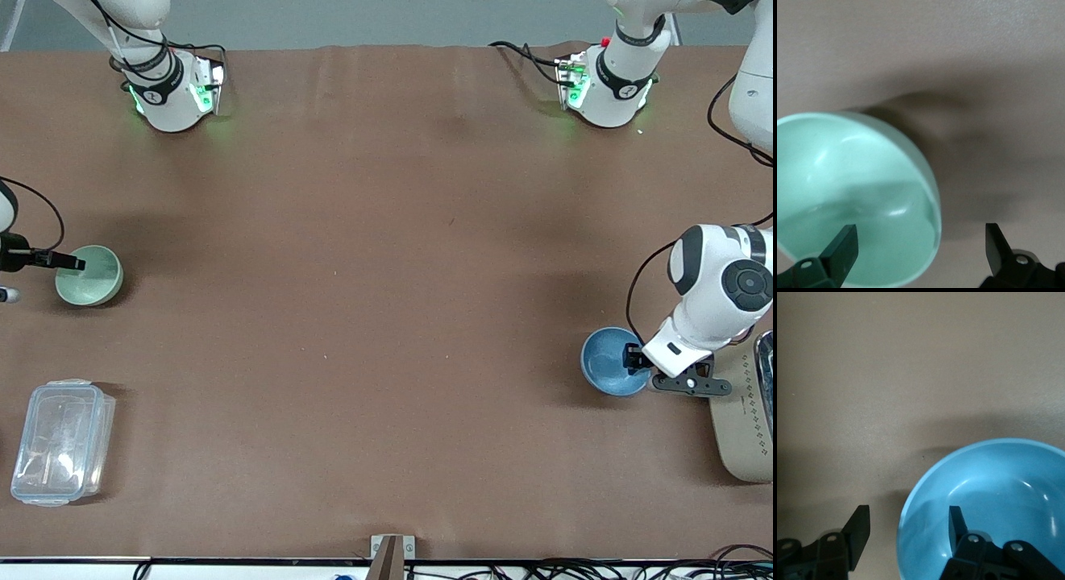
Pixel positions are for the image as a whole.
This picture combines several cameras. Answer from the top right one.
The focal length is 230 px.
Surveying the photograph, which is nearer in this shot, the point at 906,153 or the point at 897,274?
the point at 906,153

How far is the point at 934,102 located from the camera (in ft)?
0.55

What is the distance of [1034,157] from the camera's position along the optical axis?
0.16m

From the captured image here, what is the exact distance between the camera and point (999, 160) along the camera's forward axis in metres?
0.17

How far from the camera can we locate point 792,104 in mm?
199

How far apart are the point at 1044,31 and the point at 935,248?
0.15m

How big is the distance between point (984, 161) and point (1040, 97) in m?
0.06

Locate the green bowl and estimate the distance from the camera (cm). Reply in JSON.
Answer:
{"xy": [833, 180], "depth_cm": 20.6}

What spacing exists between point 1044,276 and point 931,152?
0.11 meters

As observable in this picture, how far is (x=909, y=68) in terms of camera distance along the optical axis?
163mm

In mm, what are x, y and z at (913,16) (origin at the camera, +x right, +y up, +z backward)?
(-4, 82, -149)

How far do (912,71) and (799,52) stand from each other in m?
0.09

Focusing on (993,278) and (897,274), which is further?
(897,274)

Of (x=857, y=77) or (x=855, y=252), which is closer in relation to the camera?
(x=855, y=252)

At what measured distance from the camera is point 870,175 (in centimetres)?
20.1

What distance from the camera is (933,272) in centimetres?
23.6

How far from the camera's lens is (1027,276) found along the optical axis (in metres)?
0.09

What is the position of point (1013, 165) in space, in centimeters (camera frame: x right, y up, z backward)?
(7.0, -1.6, -17.0)
